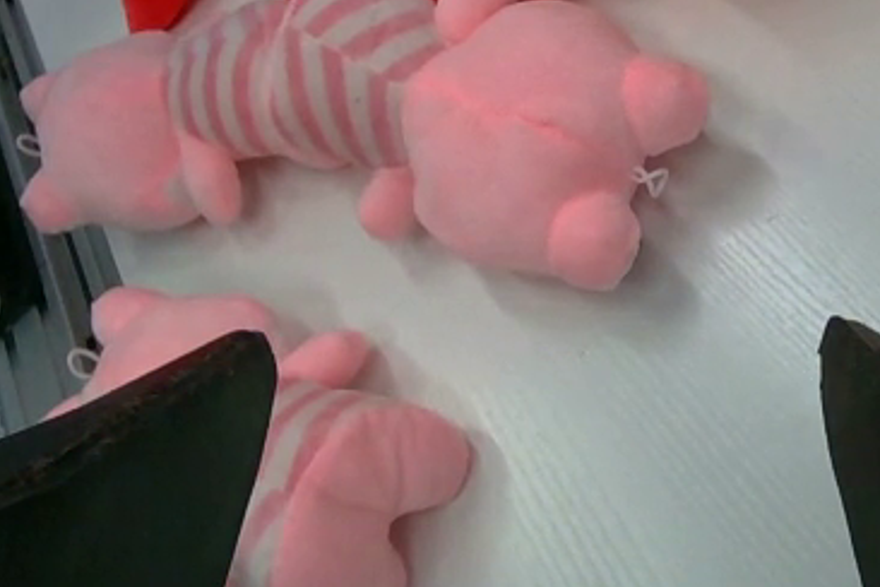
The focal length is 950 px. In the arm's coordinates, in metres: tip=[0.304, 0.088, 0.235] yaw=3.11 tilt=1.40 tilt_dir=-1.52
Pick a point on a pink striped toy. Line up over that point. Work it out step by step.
Pink striped toy: pixel (357, 463)
Spot straight below the gripper: (828, 561)
Gap right in the image ≈ -0.158 m
Gap up in the image ≈ 0.039 m
Image right, in the arm's axes = (cos(yaw), sin(yaw)) = (cos(3.11), sin(3.11)) = (-1.000, 0.032)
Image up, in the arm's axes = (-sin(yaw), cos(yaw)) = (-0.032, -1.000)
Move = gap right × image right + gap up × image up = -0.158 × (-1.000, 0.032) + 0.039 × (-0.032, -1.000) = (0.157, -0.044) m
Target = tip + move = (0.304, 0.088) + (0.157, -0.044) = (0.461, 0.044) m
Distance to move = √(0.157² + (-0.044)²) = 0.163 m
Already lined up (within 0.02 m)? 0.163 ≥ 0.02, so no
